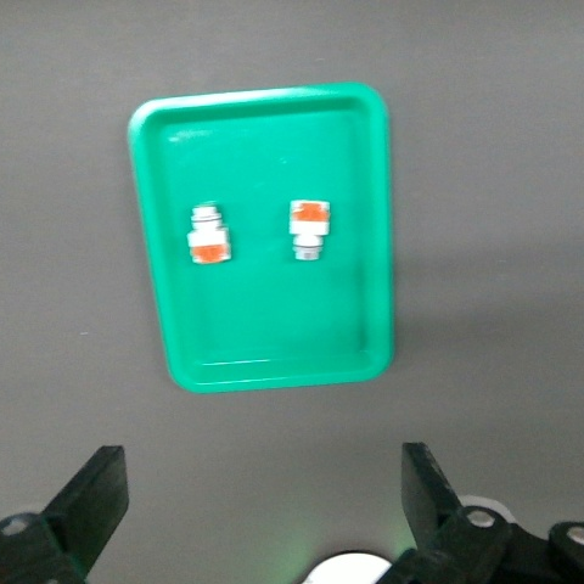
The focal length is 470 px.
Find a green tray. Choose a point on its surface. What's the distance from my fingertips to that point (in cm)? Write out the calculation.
Where the fingertips would meet: at (266, 475), depth ≈ 16.4 cm
Green tray: at (265, 319), depth ≈ 57.0 cm
Ahead = object depth − fingertip depth = 57.0 − 16.4 = 40.6 cm
Right of the fingertips ≈ -2.6 cm
Down from the fingertips ≈ -3.6 cm
Straight-line distance = √(ahead² + right² + down²) = √(40.6² + (-2.6)² + (-3.6)²) = 40.8 cm
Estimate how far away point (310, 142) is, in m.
0.510
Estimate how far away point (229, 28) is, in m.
0.477
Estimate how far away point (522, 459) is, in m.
0.634
